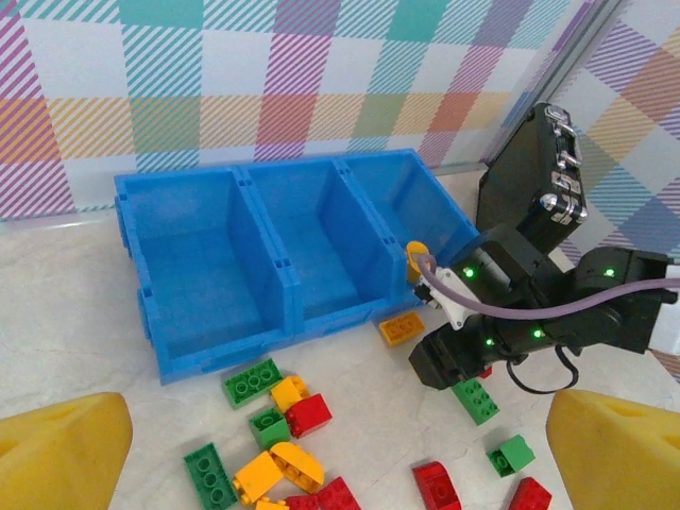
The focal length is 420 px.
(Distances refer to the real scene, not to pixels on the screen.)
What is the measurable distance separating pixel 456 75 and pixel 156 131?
1.668 feet

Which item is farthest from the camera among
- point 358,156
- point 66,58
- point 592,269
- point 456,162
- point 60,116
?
point 456,162

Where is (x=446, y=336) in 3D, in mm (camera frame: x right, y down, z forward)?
(125, 89, 463)

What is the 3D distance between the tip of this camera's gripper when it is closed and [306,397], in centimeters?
42.8

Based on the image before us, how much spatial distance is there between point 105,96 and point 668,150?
0.87 meters

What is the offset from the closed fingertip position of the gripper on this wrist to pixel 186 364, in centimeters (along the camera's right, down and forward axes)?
(-15.7, 8.0, 34.7)

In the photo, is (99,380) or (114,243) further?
(114,243)

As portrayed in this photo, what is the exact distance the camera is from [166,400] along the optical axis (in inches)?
18.22

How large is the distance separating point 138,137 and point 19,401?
13.43 inches

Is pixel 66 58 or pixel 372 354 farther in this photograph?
pixel 372 354

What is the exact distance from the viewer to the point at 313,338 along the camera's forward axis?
53.9 centimetres

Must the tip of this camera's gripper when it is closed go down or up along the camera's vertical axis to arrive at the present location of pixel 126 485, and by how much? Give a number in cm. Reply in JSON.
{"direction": "down", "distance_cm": 18.9}

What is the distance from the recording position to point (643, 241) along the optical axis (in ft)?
2.51

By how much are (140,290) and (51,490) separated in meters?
0.40

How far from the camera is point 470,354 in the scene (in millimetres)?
460

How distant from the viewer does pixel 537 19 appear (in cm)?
71.1

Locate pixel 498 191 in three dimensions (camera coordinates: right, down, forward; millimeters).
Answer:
(290, -114, 732)

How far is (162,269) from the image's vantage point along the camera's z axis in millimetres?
557

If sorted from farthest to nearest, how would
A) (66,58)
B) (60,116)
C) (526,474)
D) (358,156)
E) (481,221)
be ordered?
1. (481,221)
2. (358,156)
3. (526,474)
4. (60,116)
5. (66,58)

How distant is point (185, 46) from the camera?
0.49 m

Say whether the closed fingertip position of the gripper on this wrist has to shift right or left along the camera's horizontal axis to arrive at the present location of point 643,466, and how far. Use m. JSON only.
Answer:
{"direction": "right", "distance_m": 0.049}

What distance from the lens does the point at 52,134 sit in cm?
50.2

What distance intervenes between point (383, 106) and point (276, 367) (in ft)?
1.52

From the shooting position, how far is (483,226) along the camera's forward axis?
2.396 ft

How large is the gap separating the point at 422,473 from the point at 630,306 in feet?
0.96

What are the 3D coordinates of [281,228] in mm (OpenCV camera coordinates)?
(-84, -44, 660)

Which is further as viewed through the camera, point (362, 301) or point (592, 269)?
point (362, 301)
